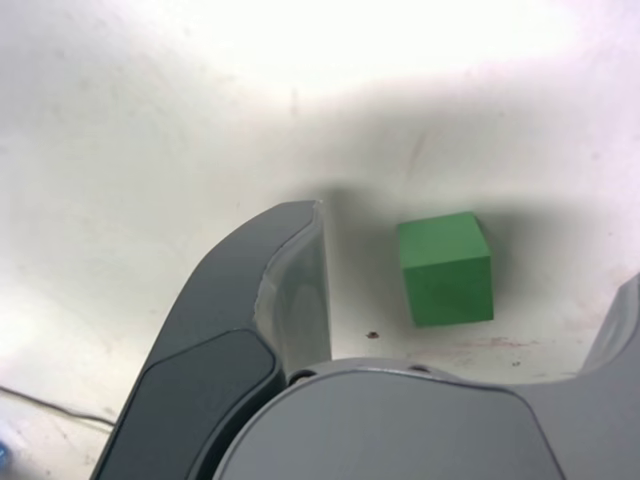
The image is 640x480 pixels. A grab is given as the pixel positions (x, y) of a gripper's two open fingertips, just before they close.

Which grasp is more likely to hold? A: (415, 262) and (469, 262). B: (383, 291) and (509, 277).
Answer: B

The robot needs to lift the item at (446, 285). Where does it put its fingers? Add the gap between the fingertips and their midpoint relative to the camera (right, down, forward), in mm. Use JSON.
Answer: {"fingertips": [[383, 266], [502, 248]], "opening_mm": 61, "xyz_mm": [65, 9, 203]}

